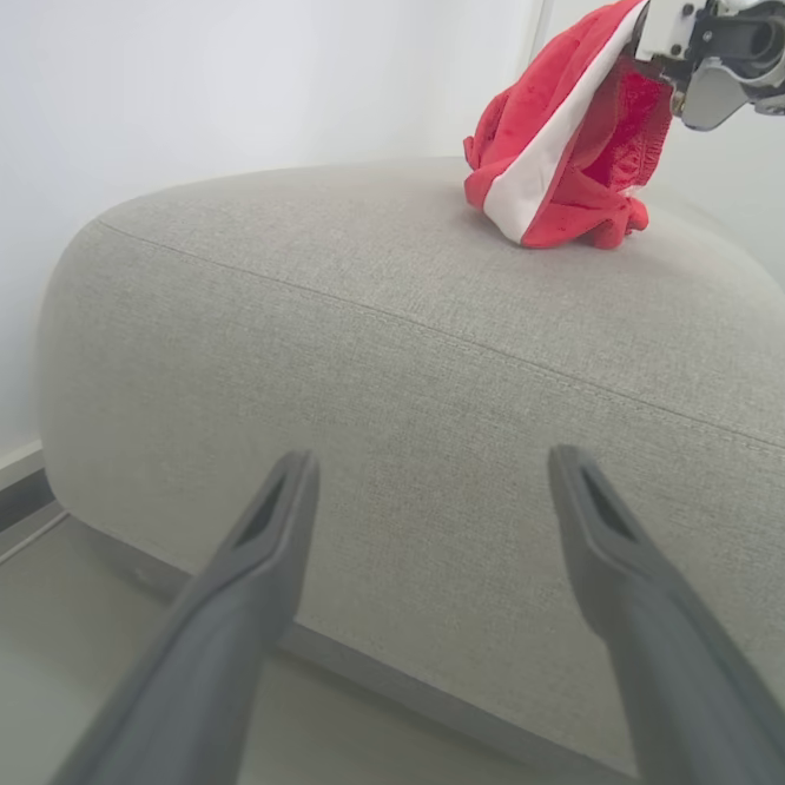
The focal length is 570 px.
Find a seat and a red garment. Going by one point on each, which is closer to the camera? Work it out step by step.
Seat: pixel (455, 362), depth ≈ 30.1 cm
Red garment: pixel (567, 139), depth ≈ 34.4 cm
Compare the depths: 30.1 < 34.4
Closer: seat
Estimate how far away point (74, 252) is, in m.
0.361
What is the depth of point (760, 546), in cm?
27.4
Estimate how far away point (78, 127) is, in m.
0.477
